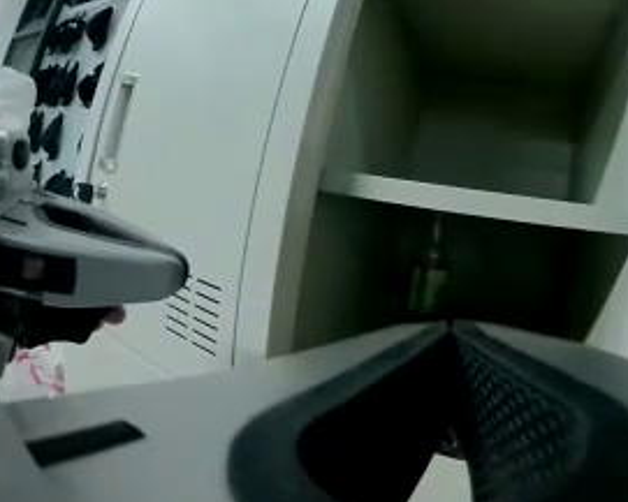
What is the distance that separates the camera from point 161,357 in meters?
0.350

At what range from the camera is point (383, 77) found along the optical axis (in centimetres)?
38.9

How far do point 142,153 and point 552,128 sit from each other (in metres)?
0.586

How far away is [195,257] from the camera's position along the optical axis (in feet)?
1.034

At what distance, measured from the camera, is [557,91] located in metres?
0.443

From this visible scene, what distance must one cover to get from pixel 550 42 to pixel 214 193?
41.8 centimetres

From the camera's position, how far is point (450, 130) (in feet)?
1.820

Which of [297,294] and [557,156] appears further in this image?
[557,156]

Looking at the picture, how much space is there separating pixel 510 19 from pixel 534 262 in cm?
38.7

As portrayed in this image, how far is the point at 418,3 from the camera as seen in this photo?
1.045ft

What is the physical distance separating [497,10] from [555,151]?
11.83 inches

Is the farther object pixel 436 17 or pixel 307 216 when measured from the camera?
pixel 436 17

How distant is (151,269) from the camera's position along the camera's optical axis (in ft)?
0.658

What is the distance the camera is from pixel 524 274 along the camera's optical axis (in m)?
0.508

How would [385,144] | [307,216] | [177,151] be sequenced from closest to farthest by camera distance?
1. [307,216]
2. [177,151]
3. [385,144]

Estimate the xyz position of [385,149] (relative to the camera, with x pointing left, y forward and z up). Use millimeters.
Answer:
(-91, 454, 135)

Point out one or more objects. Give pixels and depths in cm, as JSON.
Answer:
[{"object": "umbrella", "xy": [427, 260], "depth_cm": 56.0}]

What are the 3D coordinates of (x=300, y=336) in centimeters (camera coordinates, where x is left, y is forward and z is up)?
(1.3, 32.1, -7.3)
